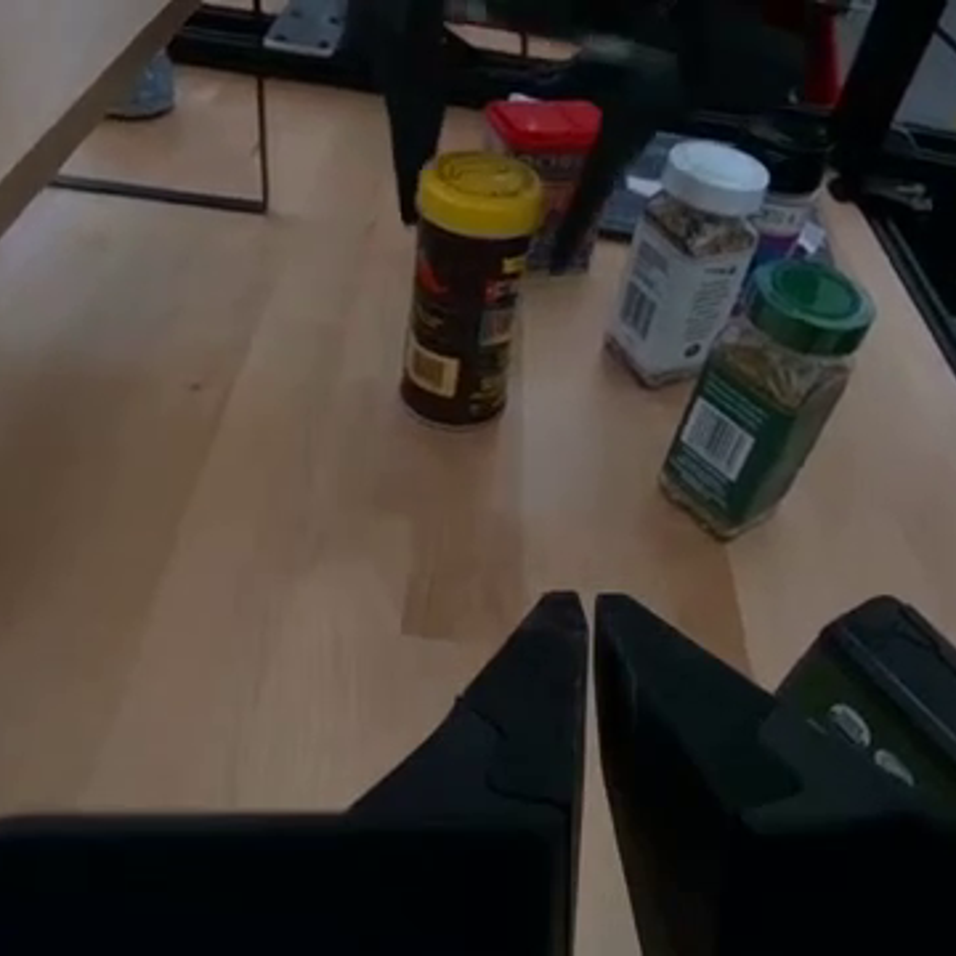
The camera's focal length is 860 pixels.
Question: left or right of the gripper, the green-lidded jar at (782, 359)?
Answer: Right.

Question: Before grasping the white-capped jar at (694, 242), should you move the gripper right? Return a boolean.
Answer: True

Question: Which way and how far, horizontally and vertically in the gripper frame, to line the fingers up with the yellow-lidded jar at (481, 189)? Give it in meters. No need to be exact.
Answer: Left 0.02 m, then up 0.05 m.

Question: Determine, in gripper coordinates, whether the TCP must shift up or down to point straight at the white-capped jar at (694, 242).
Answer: Up.

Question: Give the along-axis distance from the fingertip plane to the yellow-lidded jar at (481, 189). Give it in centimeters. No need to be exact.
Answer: 24 cm.

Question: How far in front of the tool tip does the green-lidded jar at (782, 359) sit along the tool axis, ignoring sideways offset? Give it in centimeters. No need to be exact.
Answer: 20 cm.

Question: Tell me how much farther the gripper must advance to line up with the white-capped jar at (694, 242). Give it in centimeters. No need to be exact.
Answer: 29 cm.

